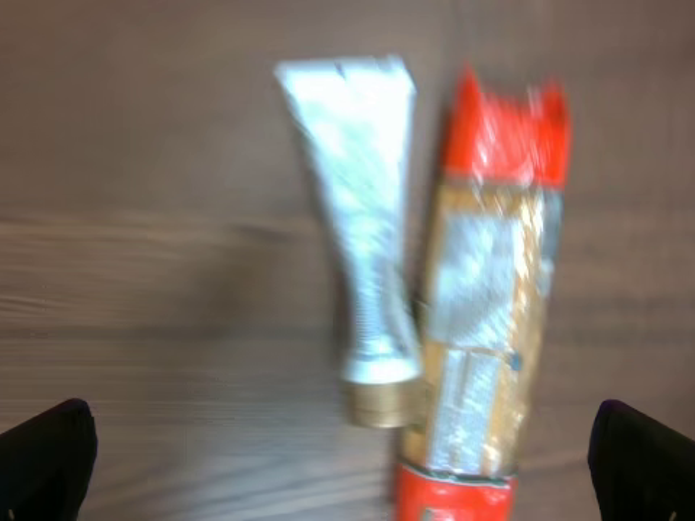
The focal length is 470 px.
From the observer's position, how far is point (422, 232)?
31.4 cm

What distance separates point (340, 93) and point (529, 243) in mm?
144

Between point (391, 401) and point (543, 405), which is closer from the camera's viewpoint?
point (391, 401)

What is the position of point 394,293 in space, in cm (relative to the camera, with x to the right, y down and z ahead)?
(2.7, 1.9, 27.4)

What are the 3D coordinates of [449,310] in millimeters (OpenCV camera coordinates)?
(61, 30, 286)

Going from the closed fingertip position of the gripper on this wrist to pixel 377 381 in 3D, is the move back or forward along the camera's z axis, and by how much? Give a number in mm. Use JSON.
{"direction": "forward", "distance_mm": 170}

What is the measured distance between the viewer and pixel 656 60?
31.6 cm

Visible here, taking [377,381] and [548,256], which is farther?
[548,256]

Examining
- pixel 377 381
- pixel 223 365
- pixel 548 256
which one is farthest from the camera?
pixel 223 365

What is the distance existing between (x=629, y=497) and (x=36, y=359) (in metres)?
0.336

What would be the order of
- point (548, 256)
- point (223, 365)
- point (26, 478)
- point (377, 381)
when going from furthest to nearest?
point (223, 365)
point (548, 256)
point (377, 381)
point (26, 478)

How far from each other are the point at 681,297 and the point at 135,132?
38.5 cm

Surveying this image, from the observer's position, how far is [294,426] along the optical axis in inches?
12.54

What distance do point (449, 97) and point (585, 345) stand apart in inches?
7.63

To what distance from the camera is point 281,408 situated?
1.039 feet

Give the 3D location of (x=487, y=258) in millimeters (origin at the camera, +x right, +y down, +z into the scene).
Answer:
(82, -1, 280)

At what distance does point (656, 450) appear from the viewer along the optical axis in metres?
0.075

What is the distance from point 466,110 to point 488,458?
0.682 feet

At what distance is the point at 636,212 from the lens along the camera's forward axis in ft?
1.064

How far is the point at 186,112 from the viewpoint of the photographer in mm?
295

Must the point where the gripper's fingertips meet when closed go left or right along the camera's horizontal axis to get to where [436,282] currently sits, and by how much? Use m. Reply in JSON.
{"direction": "right", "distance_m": 0.058}

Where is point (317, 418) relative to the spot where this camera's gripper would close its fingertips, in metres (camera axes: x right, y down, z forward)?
(-0.017, 0.074, 0.224)

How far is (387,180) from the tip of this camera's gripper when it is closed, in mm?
201

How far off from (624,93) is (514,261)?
0.146 m

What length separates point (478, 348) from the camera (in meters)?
0.283

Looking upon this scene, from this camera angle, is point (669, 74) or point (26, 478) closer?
point (26, 478)

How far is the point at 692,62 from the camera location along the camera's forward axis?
318 mm
